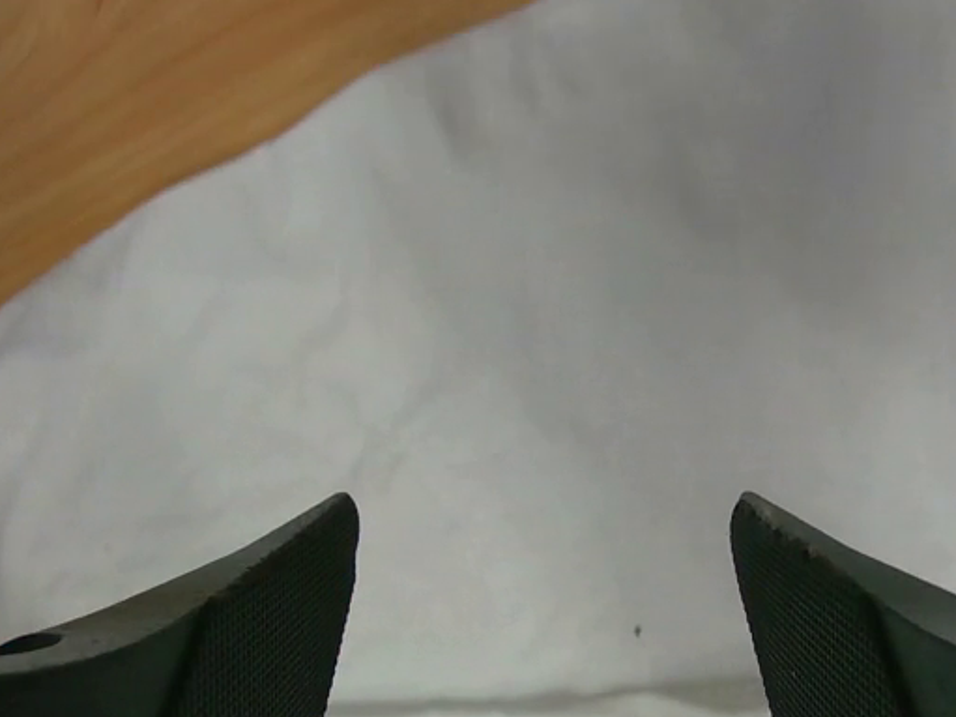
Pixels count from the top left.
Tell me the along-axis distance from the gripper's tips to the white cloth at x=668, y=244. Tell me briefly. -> 3.5 inches from the fingertips.
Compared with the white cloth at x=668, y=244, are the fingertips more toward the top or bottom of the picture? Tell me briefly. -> The fingertips are nearer the bottom of the picture than the white cloth at x=668, y=244.
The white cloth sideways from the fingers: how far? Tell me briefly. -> 1.3 inches right to line up with the white cloth.
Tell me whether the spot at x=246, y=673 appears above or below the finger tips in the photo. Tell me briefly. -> The spot at x=246, y=673 appears below the finger tips in the photo.
